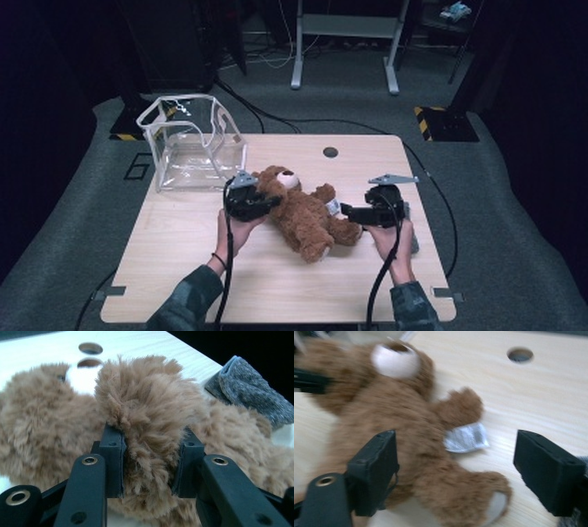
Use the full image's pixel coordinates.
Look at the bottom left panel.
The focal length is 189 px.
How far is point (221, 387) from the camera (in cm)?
32.4
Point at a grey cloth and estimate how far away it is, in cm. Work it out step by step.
Pixel: (253, 392)
Endpoints: (220, 370), (280, 427)
Apparent size = √((280 - 220)² + (427 - 370)²) = 83 px
Physical size ≈ 12.9 cm
Distance = focal length × physical size / apparent size = 189 × 12.9 / 83 = 29.4 cm
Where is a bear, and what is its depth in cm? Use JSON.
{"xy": [42, 418], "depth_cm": 11.1}
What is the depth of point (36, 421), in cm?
11.0
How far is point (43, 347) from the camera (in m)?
0.359
